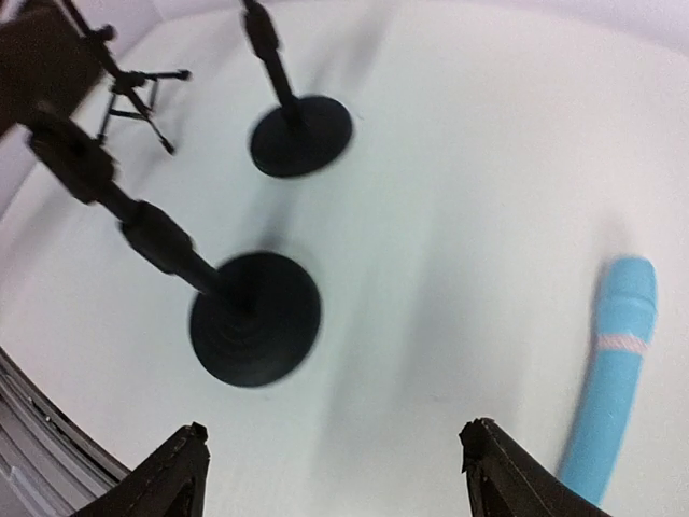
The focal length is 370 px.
real distance pixel (486, 394) to the light blue stick microphone at (614, 377):
3.5 in
the light blue stick microphone at (614, 377) camera depth:
7.0 in
farther from lens, pixel (277, 19) or pixel (457, 42):
pixel (277, 19)
